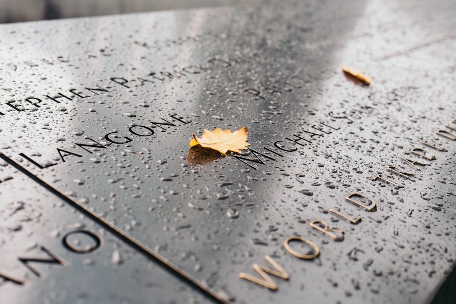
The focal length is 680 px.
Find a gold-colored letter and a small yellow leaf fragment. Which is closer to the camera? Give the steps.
Gold-colored letter: pixel (265, 275), depth ≈ 47.5 cm
Small yellow leaf fragment: pixel (222, 140), depth ≈ 64.0 cm
Comparison: 47.5 < 64.0
Closer: gold-colored letter
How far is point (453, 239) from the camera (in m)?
0.54
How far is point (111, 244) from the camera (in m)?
0.48
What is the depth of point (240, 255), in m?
0.49
